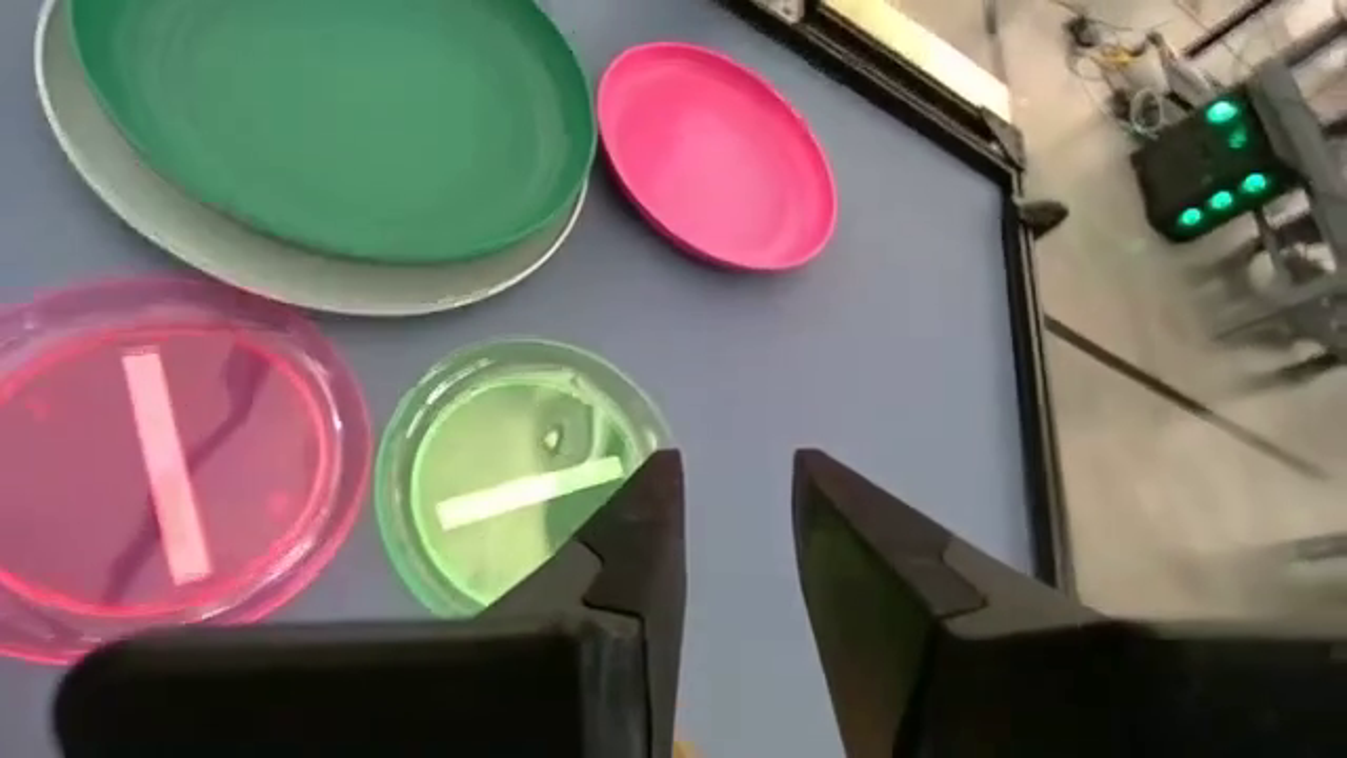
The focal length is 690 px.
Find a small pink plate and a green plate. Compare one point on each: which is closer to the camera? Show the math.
Small pink plate: at (718, 158), depth ≈ 51.8 cm
Green plate: at (371, 123), depth ≈ 38.1 cm
Compare the depths: 38.1 < 51.8
Answer: green plate
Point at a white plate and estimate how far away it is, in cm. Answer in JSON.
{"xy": [255, 262], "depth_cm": 31.8}
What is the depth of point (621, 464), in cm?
37.4
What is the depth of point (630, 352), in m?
0.411
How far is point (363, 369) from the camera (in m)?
0.332
